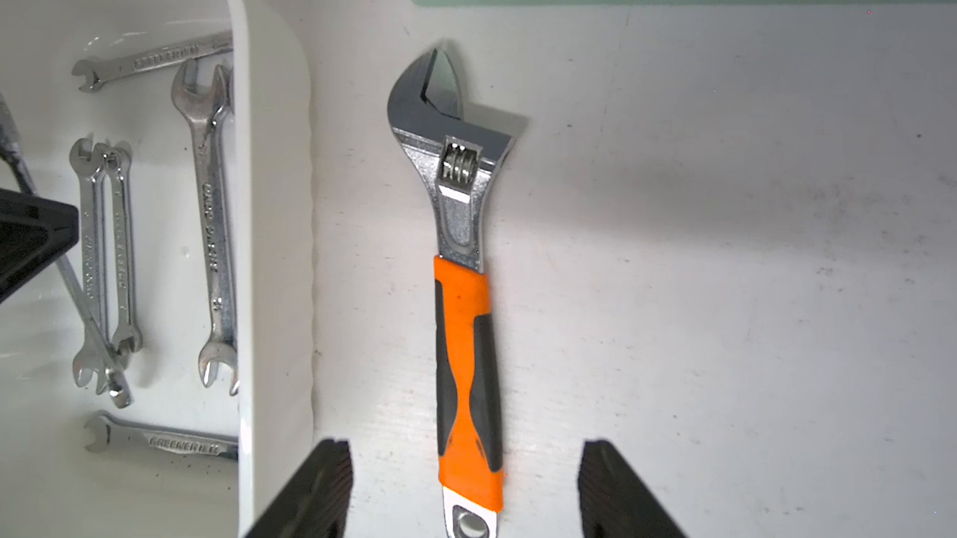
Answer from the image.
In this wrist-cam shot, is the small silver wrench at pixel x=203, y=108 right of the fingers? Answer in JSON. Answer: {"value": false}
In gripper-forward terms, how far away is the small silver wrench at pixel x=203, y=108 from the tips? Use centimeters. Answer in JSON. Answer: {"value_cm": 14.9}
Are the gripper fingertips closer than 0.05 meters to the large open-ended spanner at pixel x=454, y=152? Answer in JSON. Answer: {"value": false}
